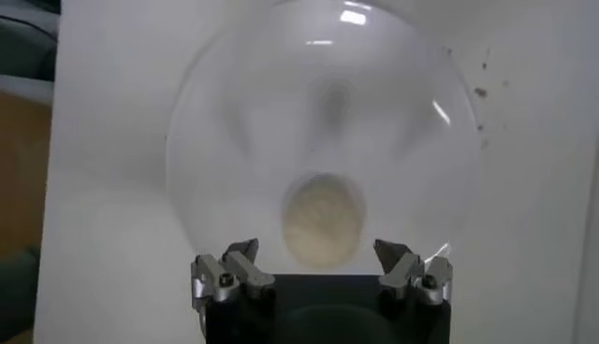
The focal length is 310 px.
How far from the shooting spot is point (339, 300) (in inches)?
5.60

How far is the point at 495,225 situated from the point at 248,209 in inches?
10.73

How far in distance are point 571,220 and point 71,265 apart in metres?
0.54

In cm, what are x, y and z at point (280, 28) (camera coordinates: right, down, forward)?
(-2.3, -14.4, 30.4)

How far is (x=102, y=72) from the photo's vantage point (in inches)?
11.83

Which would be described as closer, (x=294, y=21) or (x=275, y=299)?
(x=275, y=299)

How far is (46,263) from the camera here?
0.30 meters

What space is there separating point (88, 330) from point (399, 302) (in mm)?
329

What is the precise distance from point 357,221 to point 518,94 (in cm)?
22.5

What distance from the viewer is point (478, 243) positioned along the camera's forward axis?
1.109ft

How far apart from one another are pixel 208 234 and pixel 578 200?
1.351ft

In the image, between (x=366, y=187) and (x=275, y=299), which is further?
(x=366, y=187)

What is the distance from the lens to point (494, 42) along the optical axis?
1.074 feet

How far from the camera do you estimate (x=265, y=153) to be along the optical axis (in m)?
0.31

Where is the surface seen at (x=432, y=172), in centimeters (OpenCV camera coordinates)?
(14.0, -0.1, 32.9)

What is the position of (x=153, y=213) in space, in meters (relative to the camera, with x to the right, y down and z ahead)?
(-0.152, 0.041, 0.310)

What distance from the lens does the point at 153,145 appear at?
12.08 inches

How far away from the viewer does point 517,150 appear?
1.103ft

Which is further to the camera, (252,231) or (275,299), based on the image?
(252,231)

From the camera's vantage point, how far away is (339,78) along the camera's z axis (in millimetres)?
315

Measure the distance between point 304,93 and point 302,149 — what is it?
5.6cm
